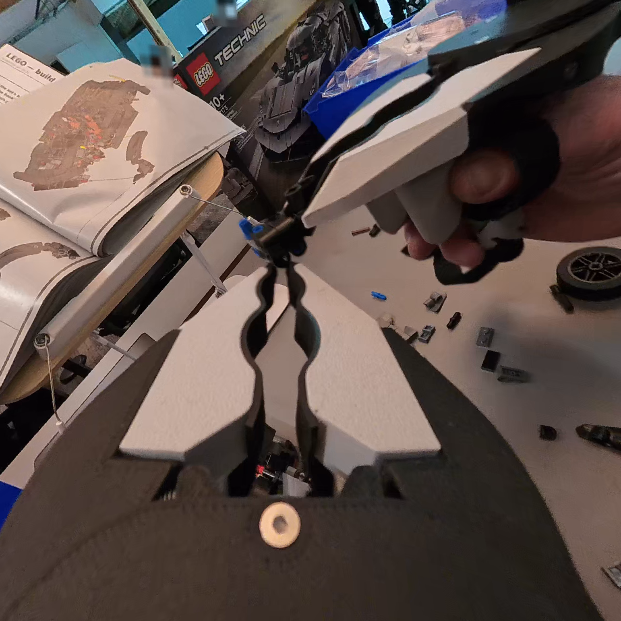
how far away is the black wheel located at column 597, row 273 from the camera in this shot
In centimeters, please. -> Close to 24.9 cm.
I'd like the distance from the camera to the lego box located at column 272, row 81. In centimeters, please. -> About 51.3 cm from the camera.
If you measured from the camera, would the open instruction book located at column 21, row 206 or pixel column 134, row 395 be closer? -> The nearer one is pixel column 134, row 395.
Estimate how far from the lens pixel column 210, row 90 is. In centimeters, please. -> That's 44.6 cm.
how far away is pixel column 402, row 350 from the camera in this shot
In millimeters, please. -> Depth: 90 mm.
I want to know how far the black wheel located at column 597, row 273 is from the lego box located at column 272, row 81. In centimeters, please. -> Just about 51.2 cm.
